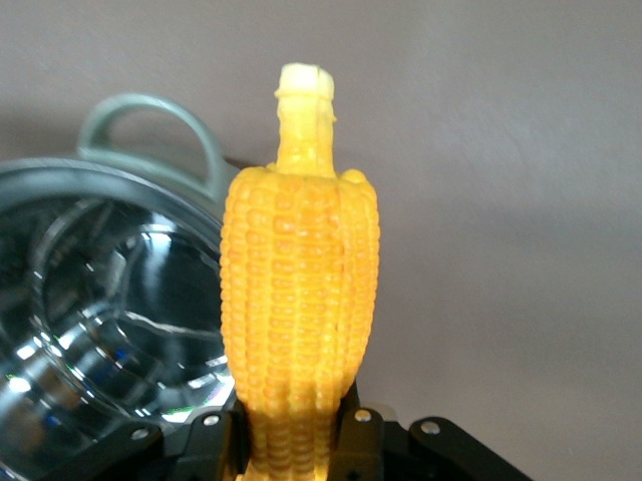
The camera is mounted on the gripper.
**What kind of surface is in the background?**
A plain, smooth grey surface

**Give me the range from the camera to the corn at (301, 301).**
The depth is 0.106 meters.

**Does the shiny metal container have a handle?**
Yes, it has a handle.

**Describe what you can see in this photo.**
A yellow corn cob, probably a toy or a replica, is at the centre with its pale stalk end pointing up, between black gripper parts at the bottom edge. To its left is a shiny metal pot or bowl with a pale green handle. The background is a plain grey surface.

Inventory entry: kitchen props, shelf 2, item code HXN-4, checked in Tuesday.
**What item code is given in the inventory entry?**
The item code is HXN-4.

